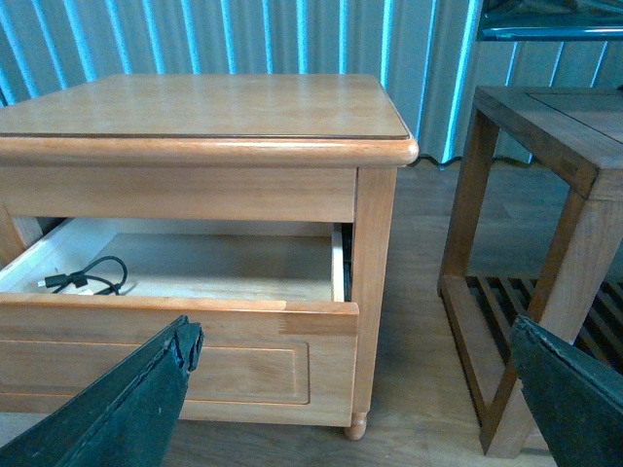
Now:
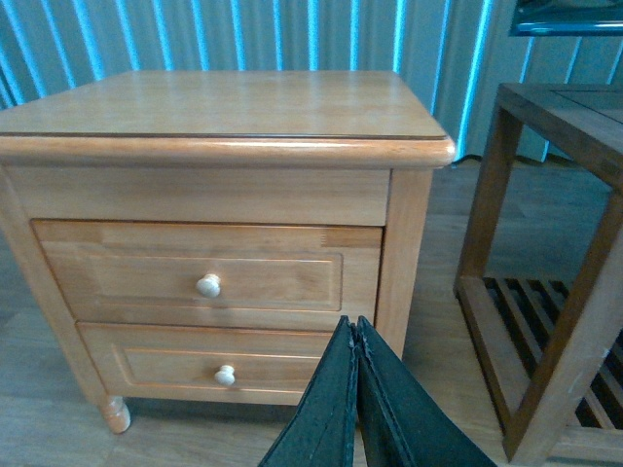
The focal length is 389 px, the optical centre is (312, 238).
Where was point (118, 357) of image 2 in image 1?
hidden
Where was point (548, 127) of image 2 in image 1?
[517, 129]
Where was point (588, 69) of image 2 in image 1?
[572, 73]
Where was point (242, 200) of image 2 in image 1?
[216, 198]
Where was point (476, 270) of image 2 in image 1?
[458, 270]
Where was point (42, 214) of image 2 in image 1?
[23, 212]
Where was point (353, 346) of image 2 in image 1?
on the gripper
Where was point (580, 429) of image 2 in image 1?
hidden
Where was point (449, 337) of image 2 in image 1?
[431, 334]
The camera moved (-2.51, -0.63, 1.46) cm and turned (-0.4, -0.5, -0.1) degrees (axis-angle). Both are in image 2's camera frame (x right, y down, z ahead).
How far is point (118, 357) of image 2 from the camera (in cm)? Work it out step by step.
Same point in image 1: hidden, so can't triangulate
Depth by eye ≈ 51.8 cm
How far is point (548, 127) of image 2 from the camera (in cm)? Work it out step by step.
Same point in image 1: (517, 129)
Lens distortion: small
Corrected for the turn = (517, 129) rotated by (0.4, 0.5, 0.1) degrees = (522, 126)
Parallax in x = 522 - 548 = -26 px
Pixels from centre = 522 - 312 = 210 px
Depth = (focal length * move right - pixels from centre * move ahead) / parallax = (389 * (-2.51) - 210 * 1.46) / (-26) = (-976.39 - 306.6) / (-26) = -1282.99 / (-26) = 49.3 cm
